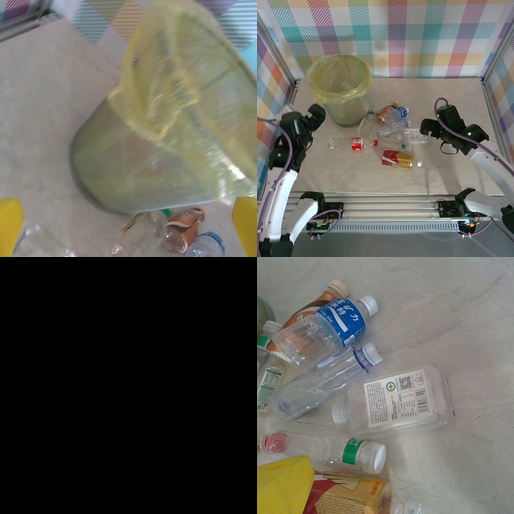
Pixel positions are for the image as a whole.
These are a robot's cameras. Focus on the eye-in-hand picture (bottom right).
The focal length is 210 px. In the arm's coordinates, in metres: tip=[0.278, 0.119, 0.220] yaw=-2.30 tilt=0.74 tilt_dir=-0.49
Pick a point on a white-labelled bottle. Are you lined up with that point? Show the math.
White-labelled bottle: pixel (400, 398)
Where the gripper would land if lowered straight down: (447, 448)
Error right in the image ≈ -0.054 m
Error up in the image ≈ 0.062 m
Image right, in the arm's axes = (cos(yaw), sin(yaw)) = (cos(-2.30), sin(-2.30)) = (-0.666, -0.746)
Image up, in the arm's axes = (-sin(yaw), cos(yaw)) = (0.746, -0.666)
Move = error right × image right + error up × image up = -0.054 × (-0.666, -0.746) + 0.062 × (0.746, -0.666) = (0.082, -0.001) m
Goal = tip + move = (0.278, 0.119) + (0.082, -0.001) = (0.360, 0.118) m
Distance to move = √(0.082² + (-0.001)²) = 0.082 m
Lined up (within 0.02 m)? 0.082 ≥ 0.02, so no
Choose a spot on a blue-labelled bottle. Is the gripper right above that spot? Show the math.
Blue-labelled bottle: pixel (341, 318)
Where the gripper would land if lowered straight down: (447, 448)
Error right in the image ≈ -0.137 m
Error up in the image ≈ 0.178 m
Image right, in the arm's axes = (cos(yaw), sin(yaw)) = (cos(-2.30), sin(-2.30)) = (-0.666, -0.746)
Image up, in the arm's axes = (-sin(yaw), cos(yaw)) = (0.746, -0.666)
Move = error right × image right + error up × image up = -0.137 × (-0.666, -0.746) + 0.178 × (0.746, -0.666) = (0.224, -0.016) m
Goal = tip + move = (0.278, 0.119) + (0.224, -0.016) = (0.502, 0.103) m
Distance to move = √(0.224² + (-0.016)²) = 0.225 m
Lined up (within 0.02 m)? 0.225 ≥ 0.02, so no
